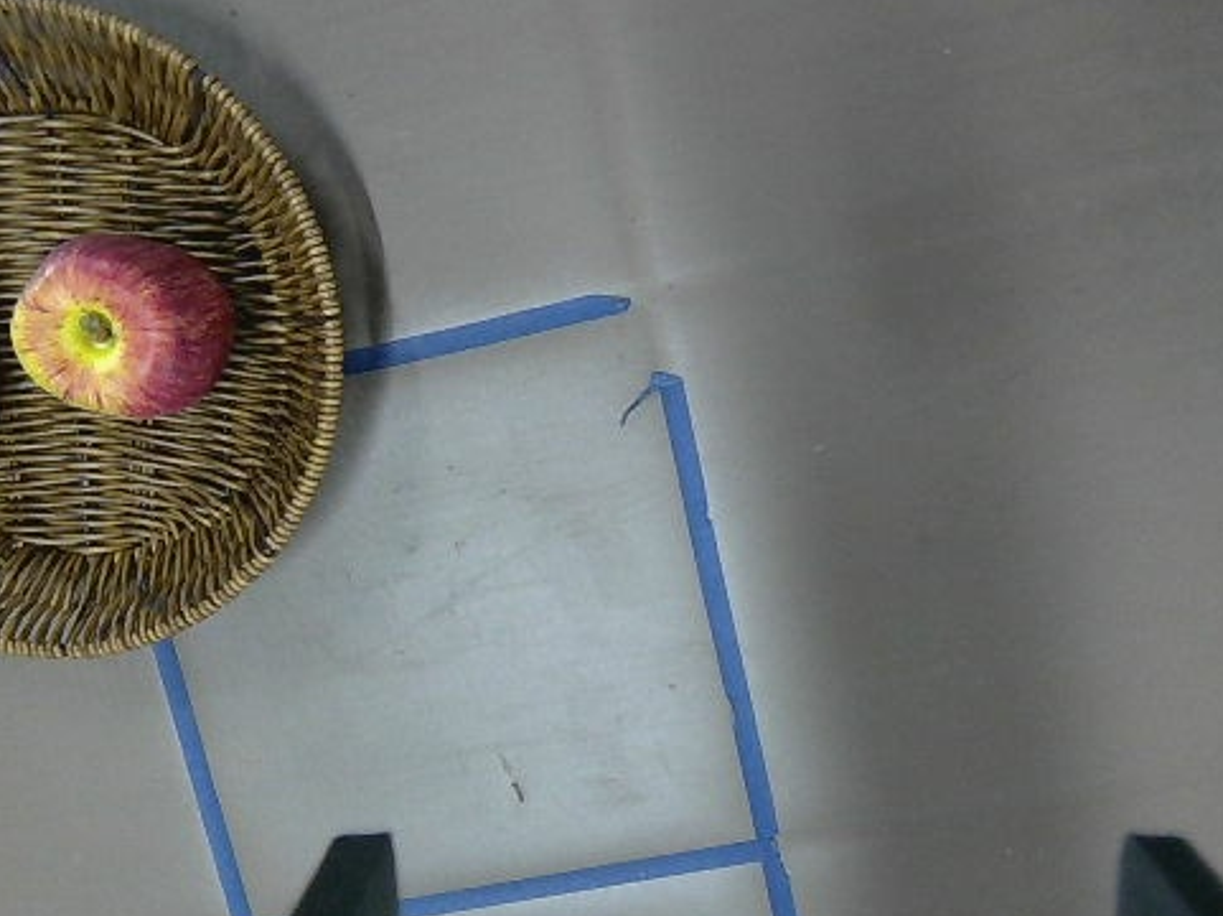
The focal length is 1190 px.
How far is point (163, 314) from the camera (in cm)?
42.0
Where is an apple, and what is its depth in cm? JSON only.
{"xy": [123, 316], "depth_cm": 41.8}
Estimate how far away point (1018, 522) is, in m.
0.472
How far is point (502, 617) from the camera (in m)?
0.499
